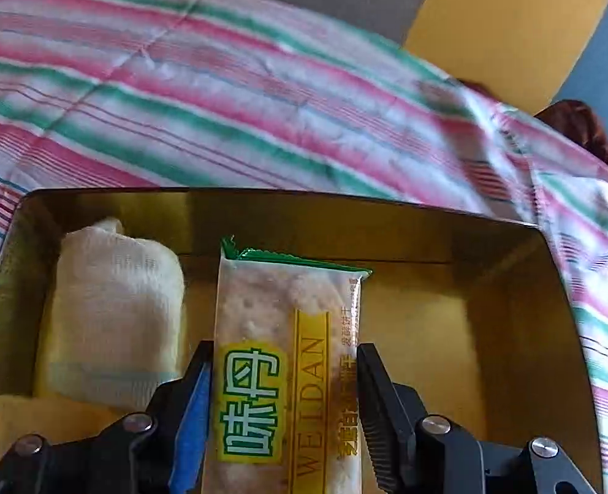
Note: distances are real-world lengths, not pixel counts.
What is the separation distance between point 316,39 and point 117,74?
177mm

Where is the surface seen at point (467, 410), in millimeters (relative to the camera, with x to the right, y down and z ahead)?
(93, 91, 182)

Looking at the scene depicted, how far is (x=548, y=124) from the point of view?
0.518 m

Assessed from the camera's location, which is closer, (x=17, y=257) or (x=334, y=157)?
(x=17, y=257)

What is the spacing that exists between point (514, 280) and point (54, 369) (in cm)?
24.8

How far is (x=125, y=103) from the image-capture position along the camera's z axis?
22.9 centimetres

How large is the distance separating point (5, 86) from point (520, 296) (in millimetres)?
409

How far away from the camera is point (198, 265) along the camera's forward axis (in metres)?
0.184

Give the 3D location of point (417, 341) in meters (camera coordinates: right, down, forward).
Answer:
(0.062, 0.052, 0.196)

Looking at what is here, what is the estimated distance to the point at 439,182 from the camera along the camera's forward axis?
26.4 cm

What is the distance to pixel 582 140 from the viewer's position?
0.483 metres

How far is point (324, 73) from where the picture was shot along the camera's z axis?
0.293m

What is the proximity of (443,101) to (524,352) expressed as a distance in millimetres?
229

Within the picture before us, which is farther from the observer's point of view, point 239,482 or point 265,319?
point 265,319

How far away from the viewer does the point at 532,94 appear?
71.7cm

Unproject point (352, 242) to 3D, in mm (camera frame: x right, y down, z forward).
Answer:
(25, -2, 195)

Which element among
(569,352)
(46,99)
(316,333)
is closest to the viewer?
(316,333)

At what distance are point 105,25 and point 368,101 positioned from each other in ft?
0.827

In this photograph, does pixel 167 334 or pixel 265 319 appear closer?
pixel 265 319

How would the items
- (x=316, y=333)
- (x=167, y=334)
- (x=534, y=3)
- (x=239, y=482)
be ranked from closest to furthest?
1. (x=239, y=482)
2. (x=316, y=333)
3. (x=167, y=334)
4. (x=534, y=3)

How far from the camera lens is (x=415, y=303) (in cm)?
20.7

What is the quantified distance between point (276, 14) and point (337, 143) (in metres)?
0.161

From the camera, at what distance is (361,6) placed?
691 millimetres
